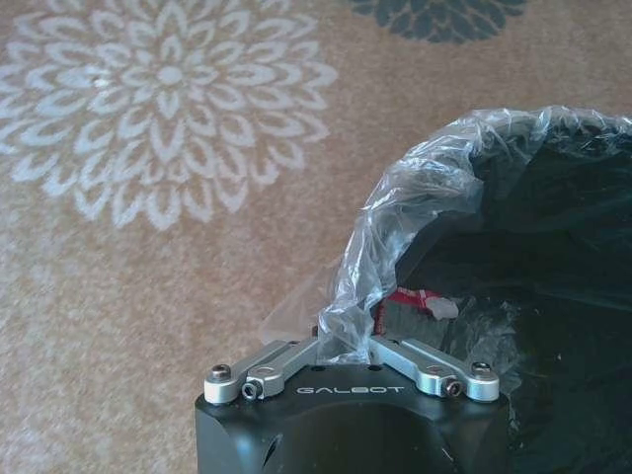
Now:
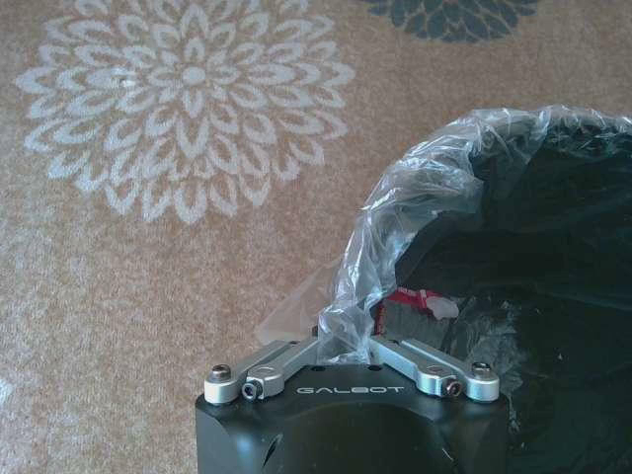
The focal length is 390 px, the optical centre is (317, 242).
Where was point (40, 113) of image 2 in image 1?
[7, 113]
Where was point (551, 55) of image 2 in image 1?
[539, 57]
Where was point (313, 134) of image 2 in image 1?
[293, 137]
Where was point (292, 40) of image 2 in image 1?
[273, 40]
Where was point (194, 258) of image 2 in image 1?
[165, 265]
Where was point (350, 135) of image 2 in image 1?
[331, 138]
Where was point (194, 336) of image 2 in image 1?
[164, 347]
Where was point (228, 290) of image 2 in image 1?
[201, 299]
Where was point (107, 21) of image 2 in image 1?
[80, 18]
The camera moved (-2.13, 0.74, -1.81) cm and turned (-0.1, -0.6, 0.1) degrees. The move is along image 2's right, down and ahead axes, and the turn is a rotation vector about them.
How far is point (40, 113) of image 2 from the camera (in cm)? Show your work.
Match in image 1: (7, 113)
Lens distortion: small
Corrected for the turn = (7, 113) rotated by (0.1, 0.6, -0.1) degrees = (13, 114)
Shift in x = 13 - 40 = -27 px
Pixels from centre = 13 - 317 = -304 px
Depth = (focal length * move right - pixels from centre * move ahead) / shift = (390 * (-2.13) - (-304) * (-1.81)) / (-27) = (-830.7 - 550.24) / (-27) = -1380.94 / (-27) = 51.1 cm
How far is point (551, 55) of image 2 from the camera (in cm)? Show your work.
Match in image 1: (539, 57)
Lens distortion: small
Corrected for the turn = (539, 57) rotated by (0.1, 0.6, -0.1) degrees = (544, 55)
Shift in x = 544 - 551 = -7 px, too small to triangulate
Depth ≈ 62.2 cm
